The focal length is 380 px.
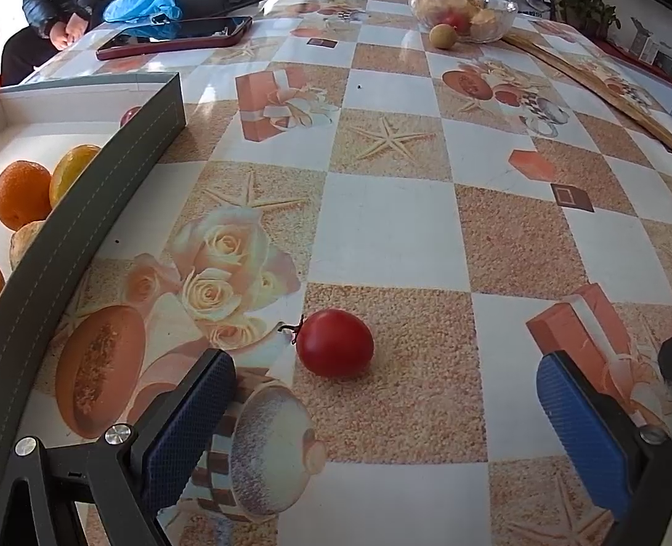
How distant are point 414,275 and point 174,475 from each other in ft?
0.36

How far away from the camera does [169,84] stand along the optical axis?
173 millimetres

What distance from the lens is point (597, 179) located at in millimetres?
194

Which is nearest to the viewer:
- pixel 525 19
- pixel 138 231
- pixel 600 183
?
pixel 138 231

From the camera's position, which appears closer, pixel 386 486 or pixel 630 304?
pixel 386 486

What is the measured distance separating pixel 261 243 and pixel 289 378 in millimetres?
58

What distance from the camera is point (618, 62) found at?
4.421 feet

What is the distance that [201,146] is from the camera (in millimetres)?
192

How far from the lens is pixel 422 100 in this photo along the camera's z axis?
0.764ft

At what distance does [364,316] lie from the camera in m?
0.14

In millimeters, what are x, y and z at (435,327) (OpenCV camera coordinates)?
(36, 20, 132)

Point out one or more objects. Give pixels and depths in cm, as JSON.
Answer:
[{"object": "phone", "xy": [174, 36], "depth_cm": 29.2}, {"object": "loose brownish fruit", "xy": [443, 36], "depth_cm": 29.2}]

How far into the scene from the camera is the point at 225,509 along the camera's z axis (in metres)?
0.09

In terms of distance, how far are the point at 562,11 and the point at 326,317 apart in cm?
228.2

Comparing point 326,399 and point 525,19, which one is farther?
point 525,19

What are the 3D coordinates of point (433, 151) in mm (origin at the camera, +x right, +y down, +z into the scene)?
(53, -67, 196)

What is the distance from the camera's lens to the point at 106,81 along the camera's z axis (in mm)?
186

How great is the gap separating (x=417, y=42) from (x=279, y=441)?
350mm
